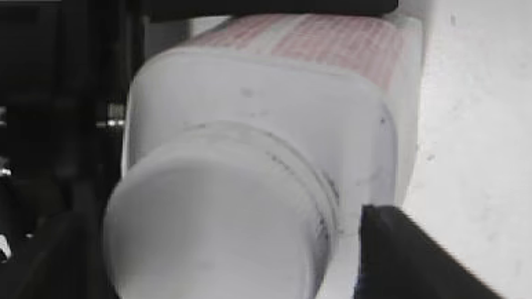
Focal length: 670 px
Operator: How far apart are the fingertips and the bottle near (x=272, y=127)? Report lengths in inches. No need to be exact. Don't use digits.
Robot: one inch
